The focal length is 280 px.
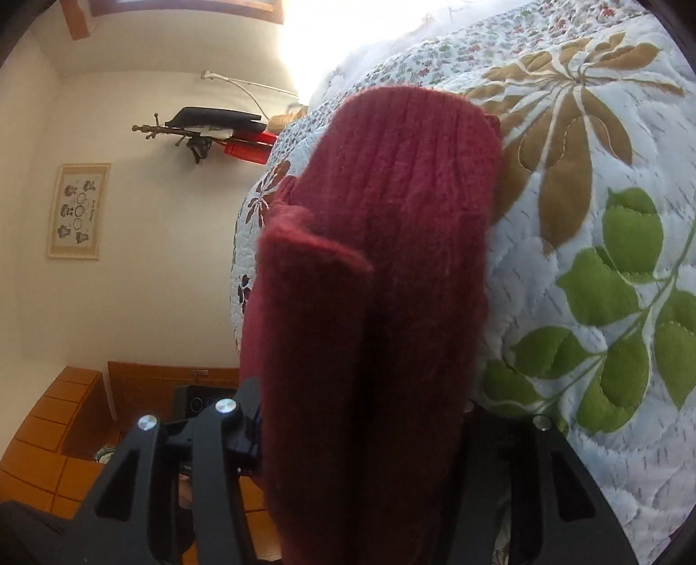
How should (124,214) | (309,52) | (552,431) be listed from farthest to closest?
(124,214)
(309,52)
(552,431)

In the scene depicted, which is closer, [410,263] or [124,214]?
[410,263]

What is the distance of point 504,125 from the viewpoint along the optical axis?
83 millimetres

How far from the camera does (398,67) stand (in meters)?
0.235

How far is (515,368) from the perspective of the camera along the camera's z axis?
2.75 inches

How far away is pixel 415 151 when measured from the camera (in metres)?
0.070

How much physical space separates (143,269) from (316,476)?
2623mm

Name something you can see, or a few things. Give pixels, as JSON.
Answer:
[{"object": "ribbed band", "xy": [403, 172]}]

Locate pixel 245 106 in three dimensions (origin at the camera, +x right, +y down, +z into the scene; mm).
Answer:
(-994, -1720, 2150)

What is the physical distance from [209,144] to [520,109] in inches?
97.47

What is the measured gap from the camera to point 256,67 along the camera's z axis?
6.247 feet

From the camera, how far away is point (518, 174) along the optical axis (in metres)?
0.075

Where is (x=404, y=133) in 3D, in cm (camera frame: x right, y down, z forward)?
(1.7, -4.4, 7.2)

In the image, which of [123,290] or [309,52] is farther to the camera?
[123,290]

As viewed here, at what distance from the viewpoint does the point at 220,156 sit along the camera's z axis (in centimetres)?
215.2

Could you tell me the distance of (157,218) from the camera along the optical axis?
196.2cm

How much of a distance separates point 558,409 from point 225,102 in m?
2.945

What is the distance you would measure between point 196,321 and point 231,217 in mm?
1021
